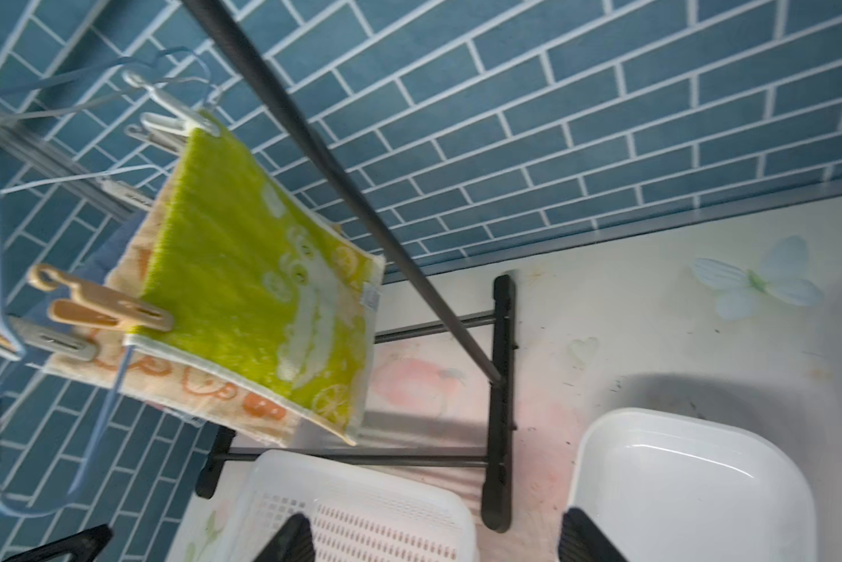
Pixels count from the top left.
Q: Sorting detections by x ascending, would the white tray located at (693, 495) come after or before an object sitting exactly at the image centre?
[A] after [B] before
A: [A]
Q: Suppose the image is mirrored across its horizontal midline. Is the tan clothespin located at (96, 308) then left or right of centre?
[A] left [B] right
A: [A]
